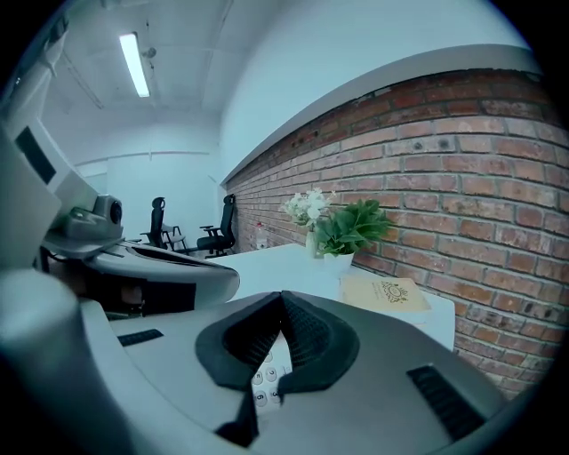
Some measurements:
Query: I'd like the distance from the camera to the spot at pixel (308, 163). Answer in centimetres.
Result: Approx. 69.9 centimetres
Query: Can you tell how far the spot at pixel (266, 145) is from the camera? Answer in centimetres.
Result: Approx. 90.2 centimetres
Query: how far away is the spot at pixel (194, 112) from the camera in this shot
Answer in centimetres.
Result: Approx. 211.1 centimetres
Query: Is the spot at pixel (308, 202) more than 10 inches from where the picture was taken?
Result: Yes
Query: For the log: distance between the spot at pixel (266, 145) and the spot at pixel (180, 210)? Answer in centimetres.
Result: Approx. 238.7 centimetres
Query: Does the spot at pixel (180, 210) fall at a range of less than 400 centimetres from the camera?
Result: Yes
